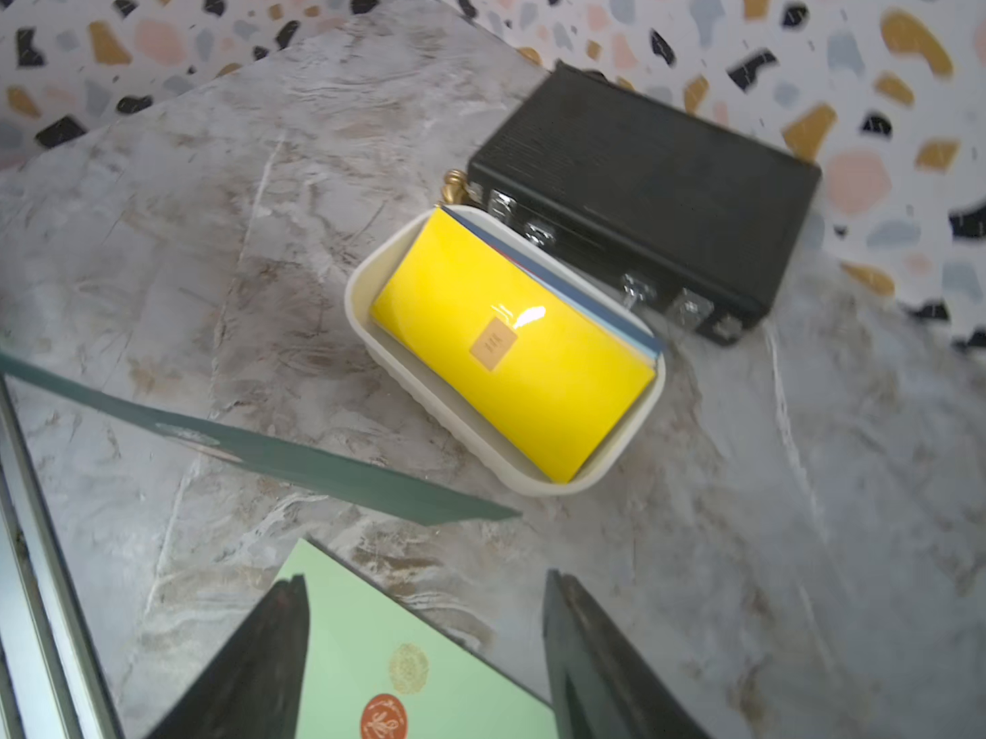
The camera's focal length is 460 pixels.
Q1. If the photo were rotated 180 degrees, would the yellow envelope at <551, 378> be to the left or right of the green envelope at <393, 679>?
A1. left

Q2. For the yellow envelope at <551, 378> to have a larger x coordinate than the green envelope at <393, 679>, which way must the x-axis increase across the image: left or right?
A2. right

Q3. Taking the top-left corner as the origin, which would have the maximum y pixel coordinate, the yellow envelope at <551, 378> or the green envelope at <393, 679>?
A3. the green envelope

